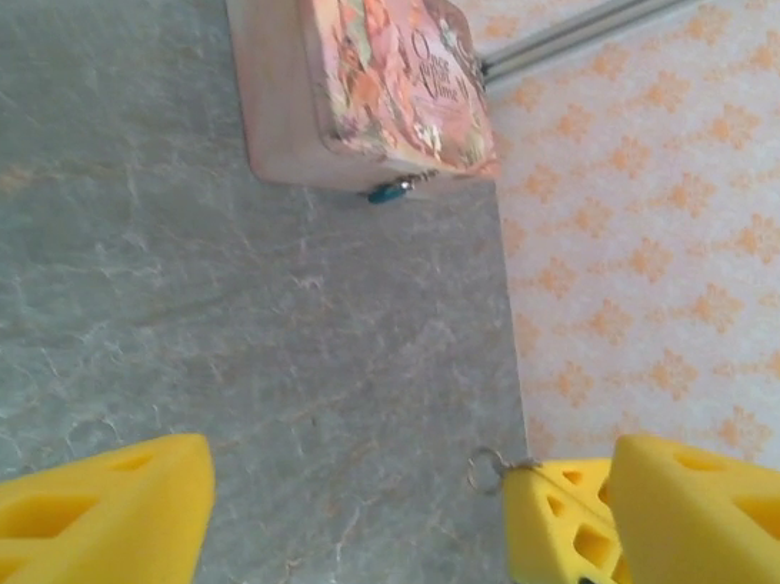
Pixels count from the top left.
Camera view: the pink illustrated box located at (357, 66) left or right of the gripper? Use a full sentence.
To reach the pink illustrated box located at (357, 66), the hand has to go left.
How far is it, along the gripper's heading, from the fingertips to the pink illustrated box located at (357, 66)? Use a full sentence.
To be level with the pink illustrated box located at (357, 66), the gripper must still advance 13 inches.
